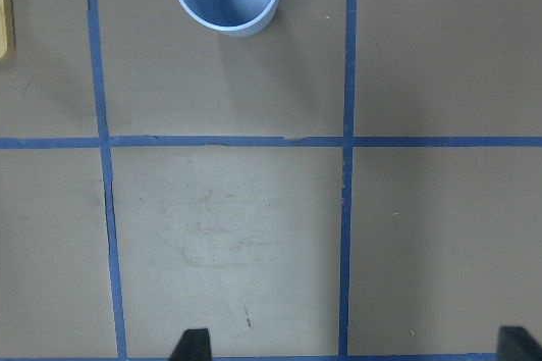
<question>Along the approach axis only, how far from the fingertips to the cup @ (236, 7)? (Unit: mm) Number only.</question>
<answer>324</answer>
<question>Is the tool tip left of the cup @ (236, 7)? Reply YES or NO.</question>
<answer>NO</answer>
